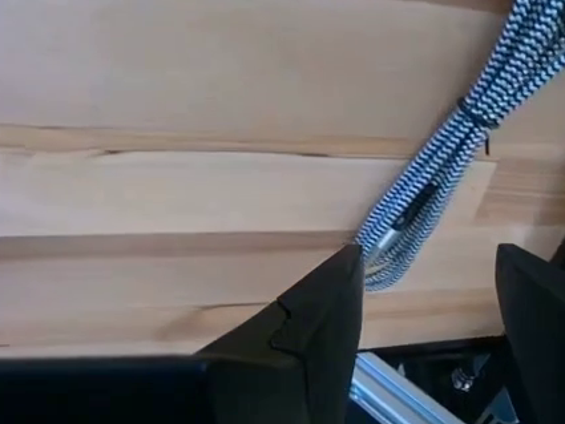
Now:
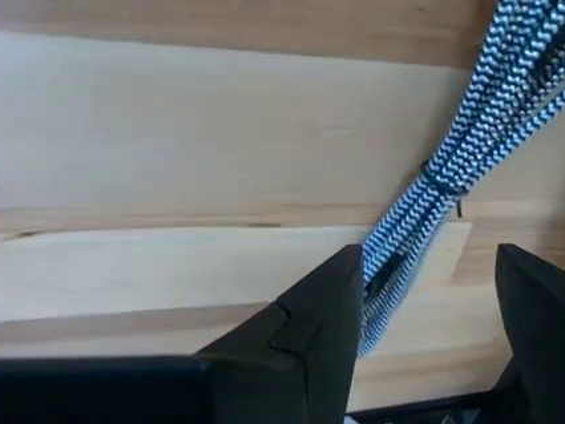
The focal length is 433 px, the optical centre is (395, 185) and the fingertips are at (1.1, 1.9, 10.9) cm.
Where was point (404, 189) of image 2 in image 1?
[440, 123]
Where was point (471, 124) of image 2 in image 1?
[505, 61]
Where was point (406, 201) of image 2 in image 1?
[442, 134]
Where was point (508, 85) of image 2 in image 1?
[540, 25]
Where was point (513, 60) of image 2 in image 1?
[546, 3]
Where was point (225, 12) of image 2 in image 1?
out of view
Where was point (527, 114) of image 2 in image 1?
[554, 54]
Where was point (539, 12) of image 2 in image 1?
out of view
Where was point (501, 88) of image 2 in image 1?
[534, 28]
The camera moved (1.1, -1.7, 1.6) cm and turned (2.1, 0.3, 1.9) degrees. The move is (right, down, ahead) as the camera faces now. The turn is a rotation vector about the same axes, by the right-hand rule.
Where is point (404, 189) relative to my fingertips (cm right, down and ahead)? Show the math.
Match in image 1: (440, 123)
Lens distortion: small
Without the rotation = (440, 123) rotated by (-2.1, -0.3, -1.9) degrees = (436, 138)
Shift in y = 138 − 189 = -51 px
Pixels from centre = 138 − 185 = -47 px
Depth = (focal length × move down − pixels from centre × move ahead) ÷ shift = (433 × (-1.7) − (-47) × 1.6) ÷ (-51) = (-736.1 − (-75.2)) ÷ (-51) = -660.9 ÷ (-51) = 13.0 cm
Right of the camera = (x − centre x) × depth ÷ focal length = (404 − 395) × 13.0 ÷ 433 = 0.3 cm
Down from the camera = (y − centre y) × depth ÷ focal length = (189 − 185) × 13.0 ÷ 433 = 0.1 cm
Offset = (right, down, depth) − fingertips = (0.3, 0.1, 13.0) − (1.1, 1.9, 10.9) = (-0.8, -1.8, 2.1) cm
If I closed now, would that point be between the fingertips? no
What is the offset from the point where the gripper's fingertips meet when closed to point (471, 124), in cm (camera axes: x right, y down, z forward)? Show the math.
Match in image 1: (505, 61)
Lens distortion: small
Without the rotation = (505, 61) rotated by (-2.1, -0.3, -1.9) degrees = (498, 75)
Shift in y = 75 − 124 = -49 px
Pixels from centre = 75 − 185 = -110 px
Depth = (focal length × move down − pixels from centre × move ahead) ÷ shift = (433 × (-1.7) − (-110) × 1.6) ÷ (-49) = (-736.1 − (-176)) ÷ (-49) = -560.1 ÷ (-49) = 11.4 cm
Right of the camera = (x − centre x) × depth ÷ focal length = (471 − 395) × 11.4 ÷ 433 = 2.0 cm
Down from the camera = (y − centre y) × depth ÷ focal length = (124 − 185) × 11.4 ÷ 433 = -1.6 cm
Offset = (right, down, depth) − fingertips = (2.0, -1.6, 11.4) − (1.1, 1.9, 10.9) = (0.9, -3.5, 0.5) cm
If I closed now, would that point be between the fingertips? no
